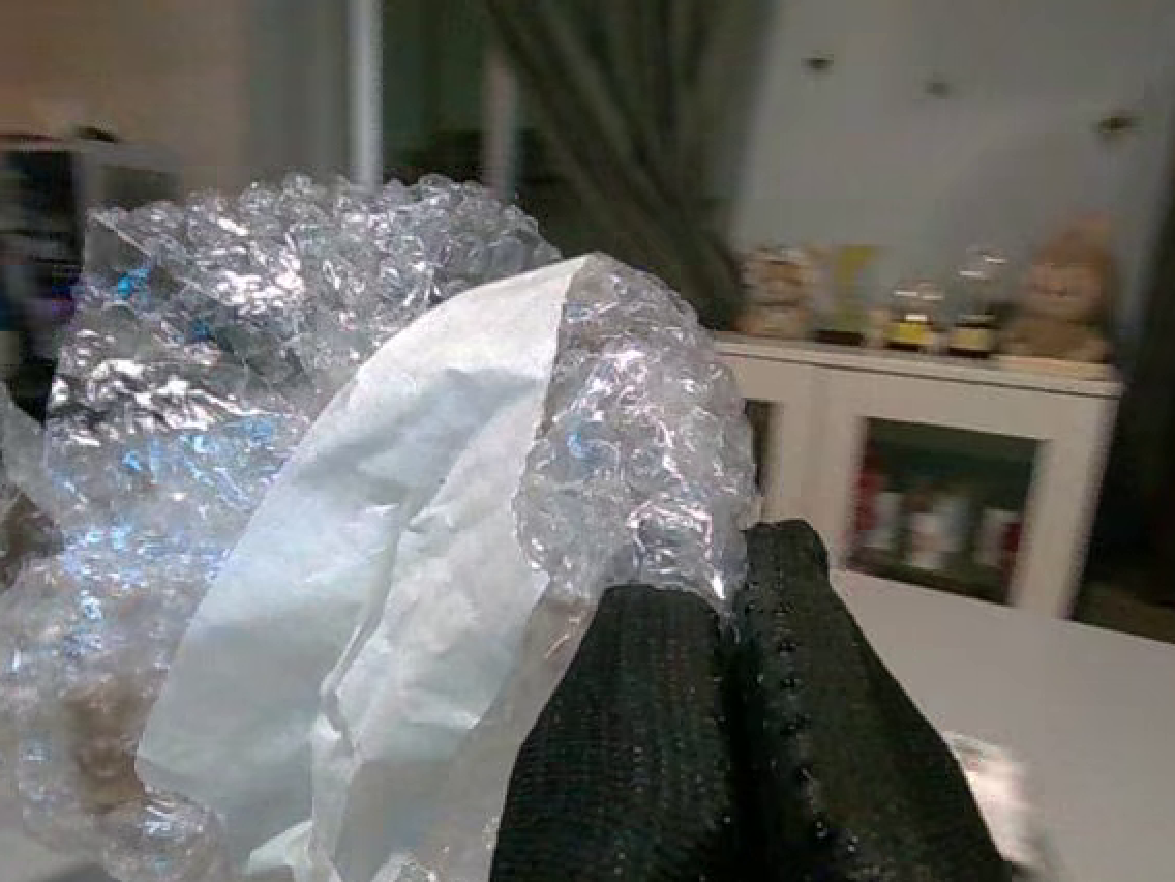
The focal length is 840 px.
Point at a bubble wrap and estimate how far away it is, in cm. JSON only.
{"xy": [230, 309], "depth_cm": 12.5}
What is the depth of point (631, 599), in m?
0.080
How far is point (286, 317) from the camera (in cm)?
12.6
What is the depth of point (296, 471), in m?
0.114
